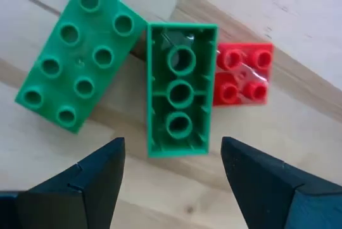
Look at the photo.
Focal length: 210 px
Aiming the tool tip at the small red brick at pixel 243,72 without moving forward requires 31 millimeters to the right and 38 millimeters up.
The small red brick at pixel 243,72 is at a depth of 103 millimeters.
